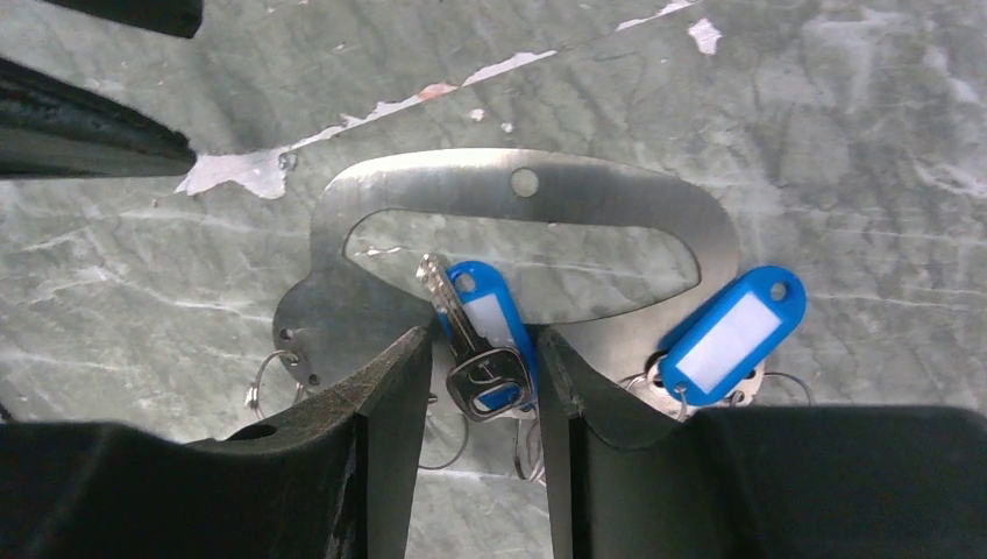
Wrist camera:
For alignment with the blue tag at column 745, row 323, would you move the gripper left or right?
Right.
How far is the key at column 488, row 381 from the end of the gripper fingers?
0.6 inches.
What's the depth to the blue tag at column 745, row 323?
5.7 inches.
